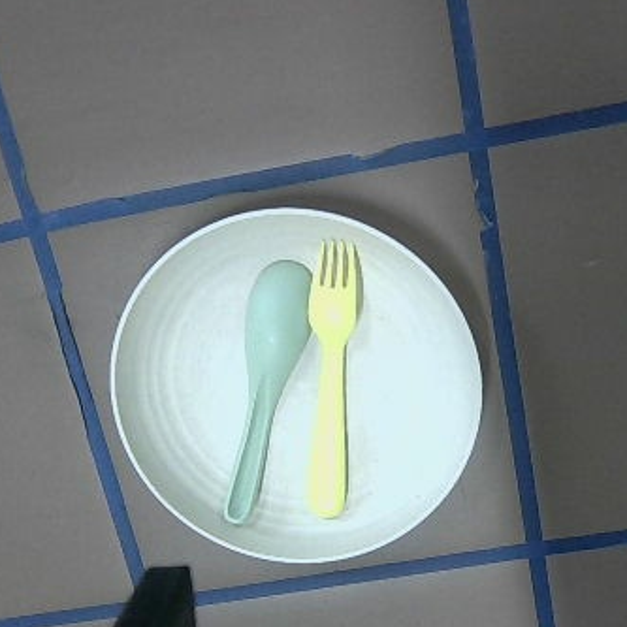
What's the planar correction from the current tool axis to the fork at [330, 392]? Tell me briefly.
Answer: Go 2.1 inches to the left and 1.5 inches down.
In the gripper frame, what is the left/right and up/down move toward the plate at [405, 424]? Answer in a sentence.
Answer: It's 0.5 inches to the left and 2.3 inches down in the gripper's frame.
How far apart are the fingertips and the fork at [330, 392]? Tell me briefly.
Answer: roughly 12.8 inches
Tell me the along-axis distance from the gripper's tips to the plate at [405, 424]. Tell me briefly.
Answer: 12.9 inches along the approach axis.
